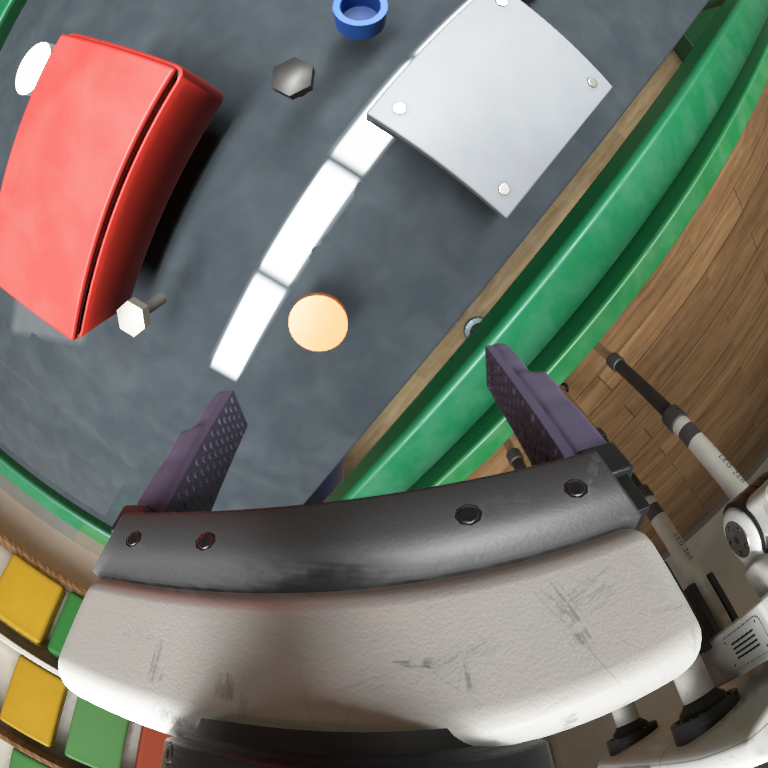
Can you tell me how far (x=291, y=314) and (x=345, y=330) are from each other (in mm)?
49

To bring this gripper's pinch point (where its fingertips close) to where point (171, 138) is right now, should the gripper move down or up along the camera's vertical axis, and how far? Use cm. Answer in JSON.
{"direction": "up", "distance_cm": 17.4}

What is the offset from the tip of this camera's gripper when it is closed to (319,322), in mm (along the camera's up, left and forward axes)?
(54, 45, 147)

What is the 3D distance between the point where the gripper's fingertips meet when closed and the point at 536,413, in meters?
0.08

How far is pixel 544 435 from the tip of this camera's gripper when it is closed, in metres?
0.08

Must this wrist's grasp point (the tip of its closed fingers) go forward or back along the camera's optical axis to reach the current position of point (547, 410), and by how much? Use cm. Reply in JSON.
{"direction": "back", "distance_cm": 5.4}

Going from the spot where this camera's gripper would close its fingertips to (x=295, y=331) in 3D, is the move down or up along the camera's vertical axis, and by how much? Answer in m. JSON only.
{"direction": "up", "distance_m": 0.047}

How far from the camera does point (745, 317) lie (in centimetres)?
121.2

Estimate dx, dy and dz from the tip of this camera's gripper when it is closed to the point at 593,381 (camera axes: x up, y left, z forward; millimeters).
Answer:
(12, -908, 1193)

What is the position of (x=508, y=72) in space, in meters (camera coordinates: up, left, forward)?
(0.247, -0.099, 0.193)

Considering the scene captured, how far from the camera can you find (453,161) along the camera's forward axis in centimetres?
23.4

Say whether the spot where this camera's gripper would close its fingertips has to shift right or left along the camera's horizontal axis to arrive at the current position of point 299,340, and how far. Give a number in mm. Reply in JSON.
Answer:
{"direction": "left", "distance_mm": 64}

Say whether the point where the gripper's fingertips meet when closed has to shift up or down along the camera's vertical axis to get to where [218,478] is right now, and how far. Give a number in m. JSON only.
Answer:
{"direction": "down", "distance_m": 0.034}

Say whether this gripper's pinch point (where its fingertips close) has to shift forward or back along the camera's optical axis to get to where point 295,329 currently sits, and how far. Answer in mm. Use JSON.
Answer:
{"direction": "forward", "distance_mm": 149}

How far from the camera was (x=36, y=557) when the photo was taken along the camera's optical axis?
115.8 cm

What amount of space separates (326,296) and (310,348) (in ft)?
0.17

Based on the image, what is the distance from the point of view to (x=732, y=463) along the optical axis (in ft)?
6.08

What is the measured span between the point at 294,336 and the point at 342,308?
0.163ft

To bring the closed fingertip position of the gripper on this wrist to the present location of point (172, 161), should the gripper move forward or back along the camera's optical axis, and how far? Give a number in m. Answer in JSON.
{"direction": "forward", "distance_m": 0.047}

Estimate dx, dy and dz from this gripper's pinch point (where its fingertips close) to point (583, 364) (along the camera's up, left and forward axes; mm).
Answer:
(81, -827, 1147)
